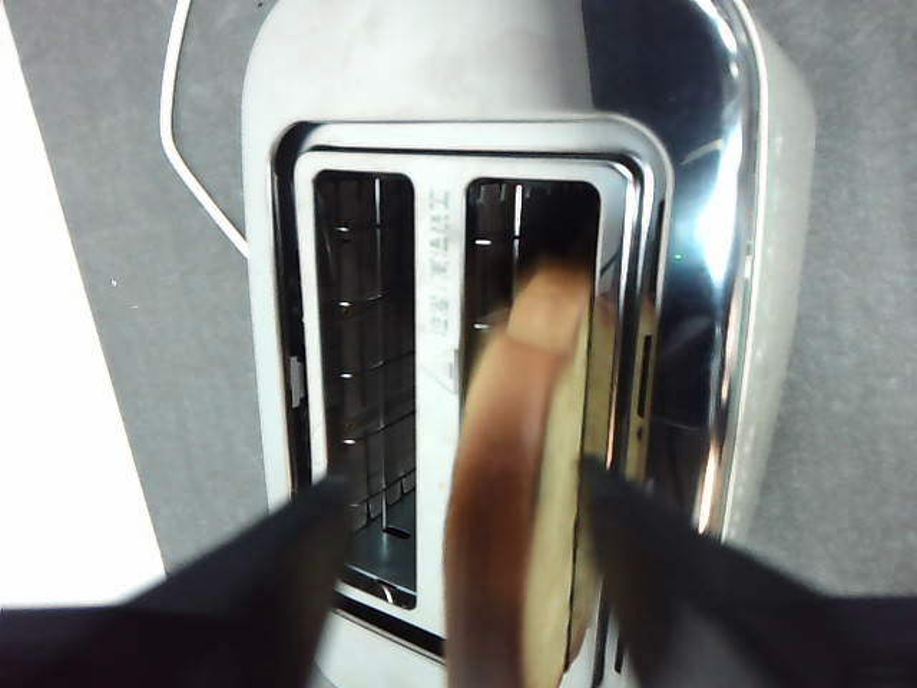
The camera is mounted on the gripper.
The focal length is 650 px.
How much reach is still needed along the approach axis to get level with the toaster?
The gripper's remaining advance to be level with the toaster is 0.062 m.
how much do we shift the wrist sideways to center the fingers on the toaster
Laterally, the toaster lies away from the gripper tips by 0.007 m left.
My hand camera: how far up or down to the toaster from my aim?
In the end effector frame, the vertical misalignment between the approach axis and the toaster is 0.061 m up.
